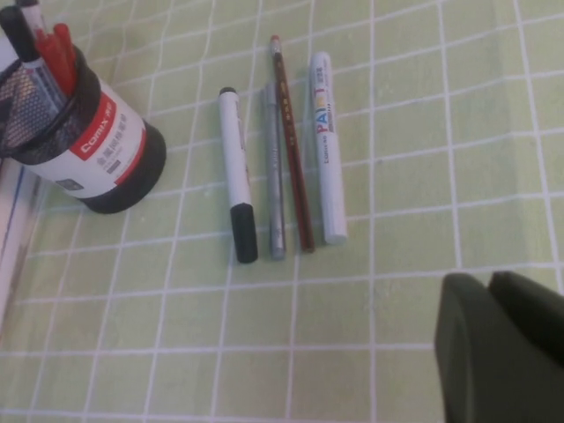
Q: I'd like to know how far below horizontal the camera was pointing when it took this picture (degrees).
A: 55°
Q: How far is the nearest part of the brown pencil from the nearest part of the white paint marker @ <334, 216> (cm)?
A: 1.0 centimetres
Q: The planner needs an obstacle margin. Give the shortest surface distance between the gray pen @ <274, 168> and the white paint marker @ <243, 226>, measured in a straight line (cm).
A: 1.0 centimetres
